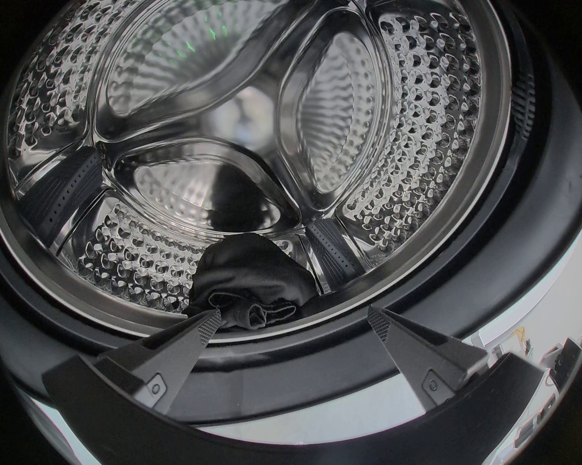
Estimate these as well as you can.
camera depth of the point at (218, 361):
10.6 centimetres.
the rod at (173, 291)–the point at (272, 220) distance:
Not in frame.
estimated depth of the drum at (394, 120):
21.4 centimetres.
